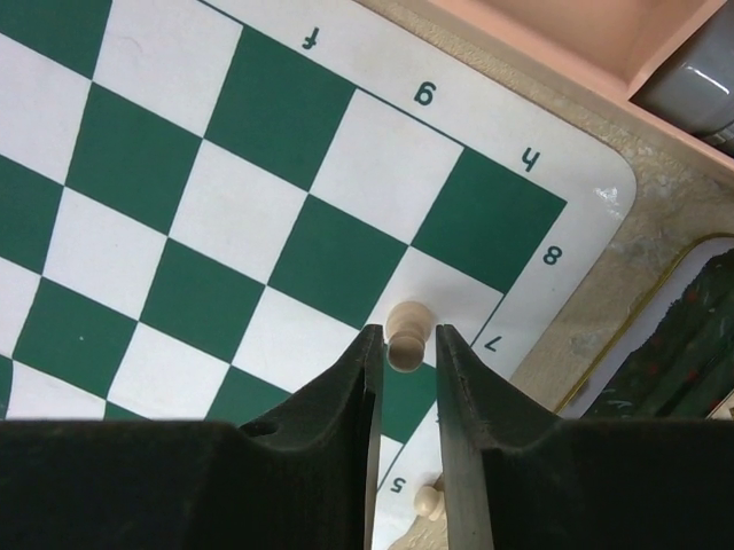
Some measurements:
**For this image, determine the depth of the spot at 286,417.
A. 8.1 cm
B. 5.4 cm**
A.

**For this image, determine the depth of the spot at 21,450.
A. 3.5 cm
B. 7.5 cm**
A.

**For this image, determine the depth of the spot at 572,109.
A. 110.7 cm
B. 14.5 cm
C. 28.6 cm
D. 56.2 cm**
B.

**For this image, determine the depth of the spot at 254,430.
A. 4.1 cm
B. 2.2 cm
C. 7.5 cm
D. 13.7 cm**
C.

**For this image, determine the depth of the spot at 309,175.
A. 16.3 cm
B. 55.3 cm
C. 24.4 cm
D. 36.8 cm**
A.

